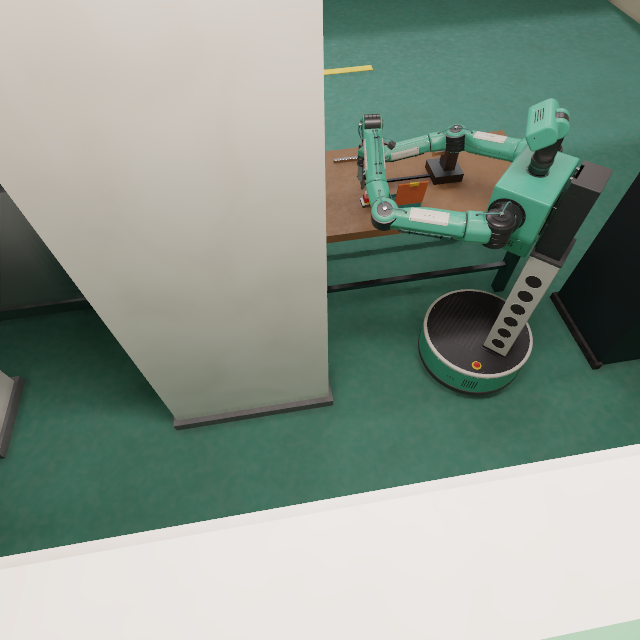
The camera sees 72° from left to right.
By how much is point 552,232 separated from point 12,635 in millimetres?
1810

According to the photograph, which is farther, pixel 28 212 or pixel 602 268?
pixel 602 268

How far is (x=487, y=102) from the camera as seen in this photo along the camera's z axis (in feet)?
13.72

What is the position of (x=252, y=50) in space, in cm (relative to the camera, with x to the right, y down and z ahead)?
(-14.5, -57.8, 94.1)

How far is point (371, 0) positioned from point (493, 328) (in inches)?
212.35

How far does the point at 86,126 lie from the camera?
1014mm

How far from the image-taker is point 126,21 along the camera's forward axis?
86.2 centimetres

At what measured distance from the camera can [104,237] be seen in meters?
1.28

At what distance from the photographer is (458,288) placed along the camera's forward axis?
2.89m

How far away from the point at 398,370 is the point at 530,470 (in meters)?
2.17

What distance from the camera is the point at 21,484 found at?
87.78 inches

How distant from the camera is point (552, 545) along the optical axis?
0.28 metres

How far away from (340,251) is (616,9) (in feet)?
17.14

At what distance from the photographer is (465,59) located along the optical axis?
15.338ft

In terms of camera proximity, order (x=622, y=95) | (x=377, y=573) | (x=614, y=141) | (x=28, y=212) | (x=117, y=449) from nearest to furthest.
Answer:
(x=377, y=573) < (x=28, y=212) < (x=117, y=449) < (x=614, y=141) < (x=622, y=95)

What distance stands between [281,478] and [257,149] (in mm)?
1649

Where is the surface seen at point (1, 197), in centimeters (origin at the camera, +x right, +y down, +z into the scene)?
(-155.7, -59.9, 214.5)

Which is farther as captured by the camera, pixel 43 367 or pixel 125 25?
pixel 43 367

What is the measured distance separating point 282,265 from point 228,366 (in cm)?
68.4

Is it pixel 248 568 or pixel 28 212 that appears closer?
pixel 248 568

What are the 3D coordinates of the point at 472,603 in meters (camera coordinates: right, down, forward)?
(0.093, 0.173, 0.268)

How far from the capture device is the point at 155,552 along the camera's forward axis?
0.943ft

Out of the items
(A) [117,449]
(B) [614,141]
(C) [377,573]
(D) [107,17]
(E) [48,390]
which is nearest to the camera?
(C) [377,573]
